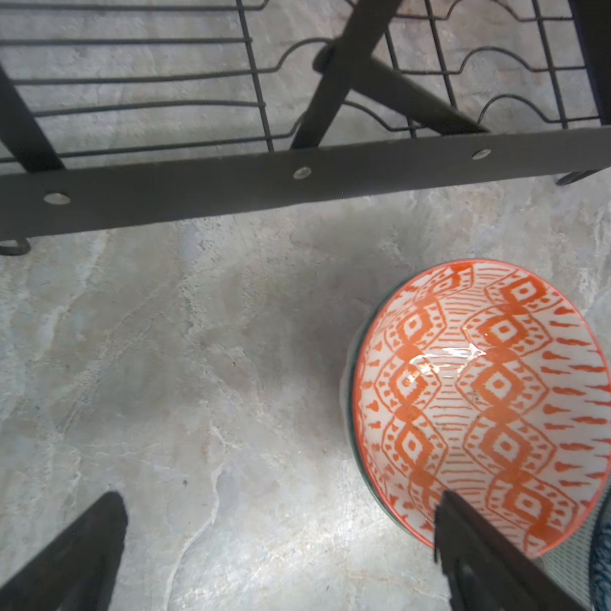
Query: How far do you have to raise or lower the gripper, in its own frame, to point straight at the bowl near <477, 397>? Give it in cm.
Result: down by 3.6 centimetres
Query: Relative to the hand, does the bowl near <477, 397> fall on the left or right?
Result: right
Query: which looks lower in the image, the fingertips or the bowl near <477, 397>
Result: the fingertips
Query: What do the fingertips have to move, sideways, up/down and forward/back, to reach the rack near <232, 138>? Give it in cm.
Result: left by 2.8 centimetres, up by 8.2 centimetres, forward by 15.9 centimetres
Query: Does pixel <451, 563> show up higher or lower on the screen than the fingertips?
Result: lower
